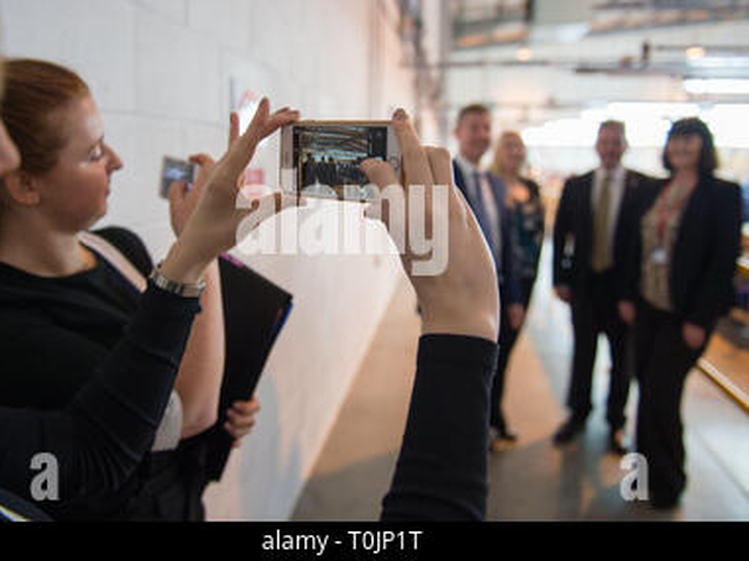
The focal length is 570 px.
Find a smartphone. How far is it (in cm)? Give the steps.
Pixel: (335, 158)
Edge pixels: (282, 166), (400, 148)
Apparent span = sqrt((400 - 282)^2 + (166 - 148)^2) = 119 px
True span: about 15.4 cm
Distance from the camera = focal length * true span / apparent span = 570 * 15.4 / 119 = 73.8 cm
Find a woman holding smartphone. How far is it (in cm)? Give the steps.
Pixel: (79, 296)
Edge pixels: (4, 63), (154, 516)
Apparent span = sqrt((154 - 4)^2 + (516 - 63)^2) = 477 px
True span: about 66.9 cm
Distance from the camera = focal length * true span / apparent span = 570 * 66.9 / 477 = 79.9 cm
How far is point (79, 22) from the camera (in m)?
0.963
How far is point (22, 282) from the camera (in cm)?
78.2
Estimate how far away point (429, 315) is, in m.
0.597
